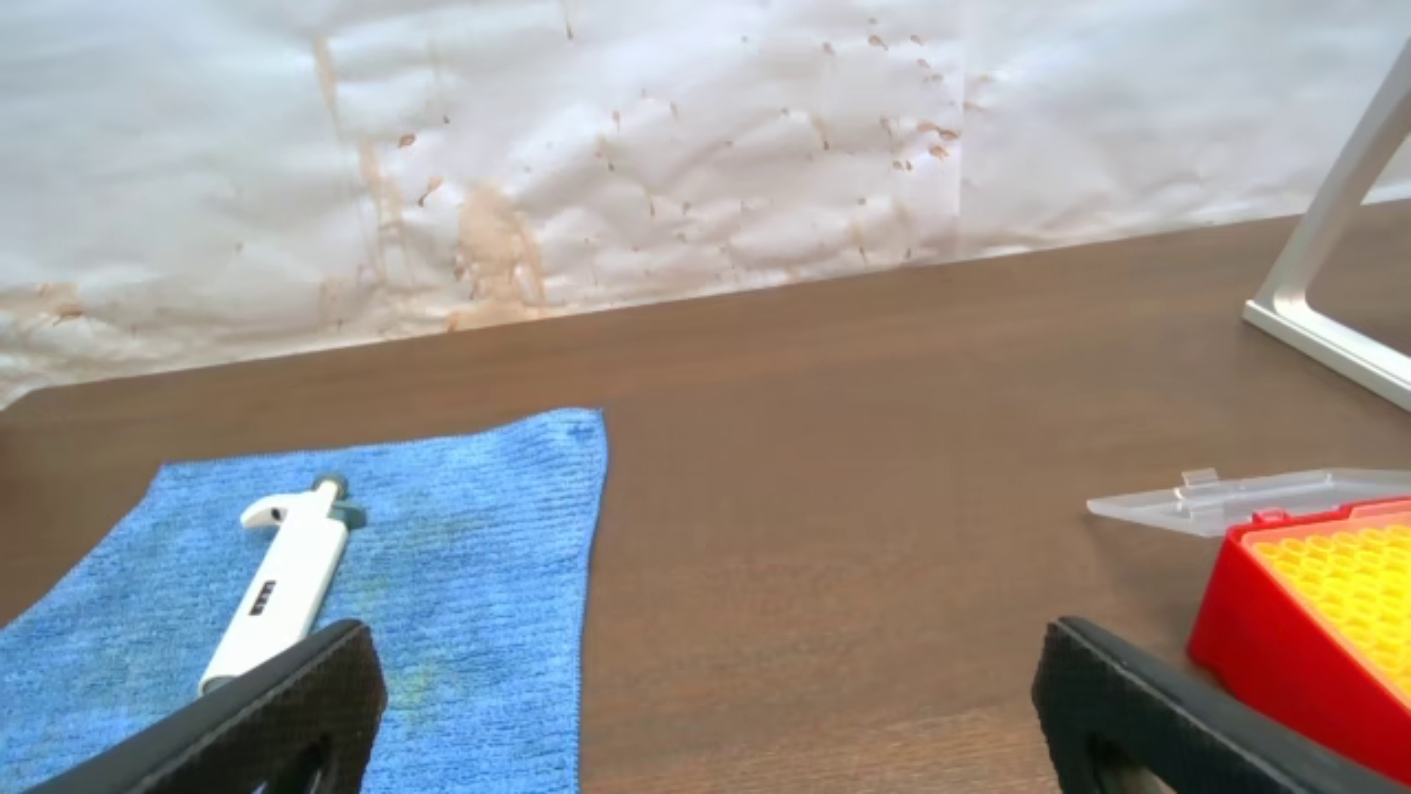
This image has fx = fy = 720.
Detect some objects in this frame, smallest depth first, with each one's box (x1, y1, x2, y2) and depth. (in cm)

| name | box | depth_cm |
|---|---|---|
| white pipette | [198, 474, 366, 695] | 32.3 |
| blue towel | [0, 410, 606, 794] | 35.6 |
| white metal stand | [1243, 44, 1411, 410] | 45.4 |

